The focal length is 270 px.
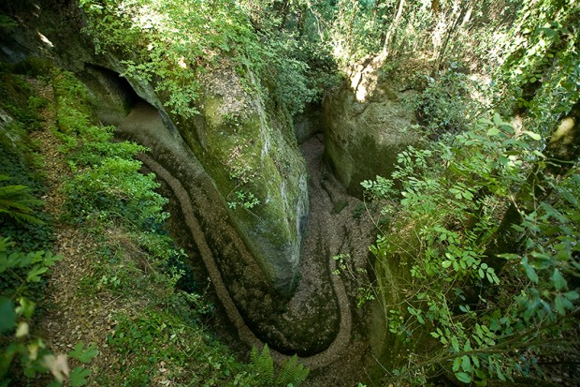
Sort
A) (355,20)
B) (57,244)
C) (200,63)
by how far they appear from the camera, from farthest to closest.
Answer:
(355,20)
(200,63)
(57,244)

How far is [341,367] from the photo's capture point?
877 cm

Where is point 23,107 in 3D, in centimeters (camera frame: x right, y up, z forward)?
(-762, 247, 778)

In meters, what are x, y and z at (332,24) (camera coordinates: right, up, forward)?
(2.11, 8.34, 13.45)

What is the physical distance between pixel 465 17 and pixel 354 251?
9.88m

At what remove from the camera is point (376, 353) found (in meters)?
8.37

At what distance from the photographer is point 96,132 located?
7.72 meters

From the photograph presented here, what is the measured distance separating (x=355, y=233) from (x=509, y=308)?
30.1 feet

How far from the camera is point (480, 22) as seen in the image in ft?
41.4

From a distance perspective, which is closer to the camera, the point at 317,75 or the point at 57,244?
the point at 57,244

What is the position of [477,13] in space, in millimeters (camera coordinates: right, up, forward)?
(7189, 6884, 10406)

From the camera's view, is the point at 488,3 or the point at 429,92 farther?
the point at 488,3

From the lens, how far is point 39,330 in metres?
4.58

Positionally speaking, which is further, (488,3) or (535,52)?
(488,3)

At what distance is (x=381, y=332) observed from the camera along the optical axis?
8445mm

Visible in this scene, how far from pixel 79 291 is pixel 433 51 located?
14.2 m

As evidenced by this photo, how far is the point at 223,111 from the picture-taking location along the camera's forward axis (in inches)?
295

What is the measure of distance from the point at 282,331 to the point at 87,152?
805 cm

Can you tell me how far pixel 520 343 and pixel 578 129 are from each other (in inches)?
82.4

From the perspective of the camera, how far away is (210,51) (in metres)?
7.49

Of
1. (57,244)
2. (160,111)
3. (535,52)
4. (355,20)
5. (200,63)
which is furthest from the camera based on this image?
(355,20)

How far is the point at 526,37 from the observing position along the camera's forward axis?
4.76 m

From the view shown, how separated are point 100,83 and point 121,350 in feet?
40.8
